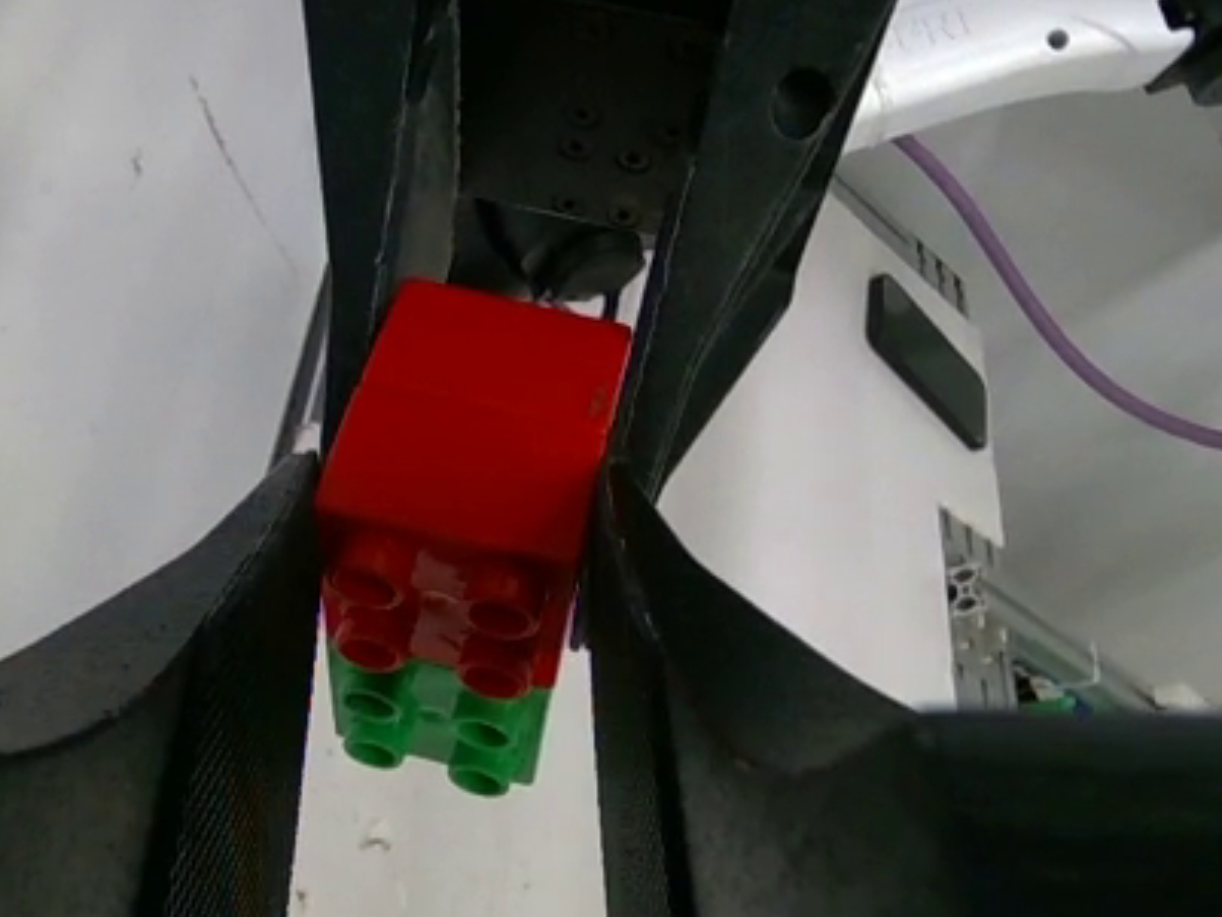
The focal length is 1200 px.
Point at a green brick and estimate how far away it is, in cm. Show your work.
Position in the image: (440, 705)
Opposite edges: (333, 702), (538, 749)
Span in pixels = √((538 - 333)² + (749 - 702)²) = 210 px
Physical span ≈ 2.8 cm
Distance from the camera = focal length · physical span / span in pixels = 1200 · 2.8 / 210 = 16.0 cm
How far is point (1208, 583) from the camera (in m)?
1.438
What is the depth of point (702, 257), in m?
0.152
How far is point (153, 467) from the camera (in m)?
0.427
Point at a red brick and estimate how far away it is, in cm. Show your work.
Position in the image: (473, 409)
Opposite edges: (421, 659), (500, 299)
Span in pixels = √((500 - 421)² + (659 - 299)²) = 369 px
Physical span ≈ 4.7 cm
Distance from the camera = focal length · physical span / span in pixels = 1200 · 4.7 / 369 = 15.3 cm
